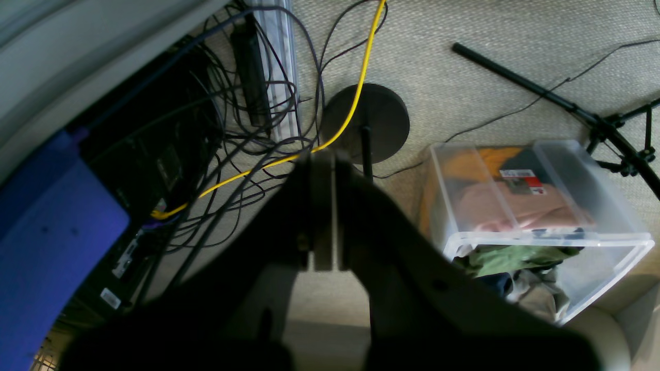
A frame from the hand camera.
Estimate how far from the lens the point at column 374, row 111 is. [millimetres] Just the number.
660
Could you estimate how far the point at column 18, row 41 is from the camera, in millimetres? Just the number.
101
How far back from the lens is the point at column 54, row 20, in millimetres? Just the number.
113
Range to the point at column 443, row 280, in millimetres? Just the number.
60
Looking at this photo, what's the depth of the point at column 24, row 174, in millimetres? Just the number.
104
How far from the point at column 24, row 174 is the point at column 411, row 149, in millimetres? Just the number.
732
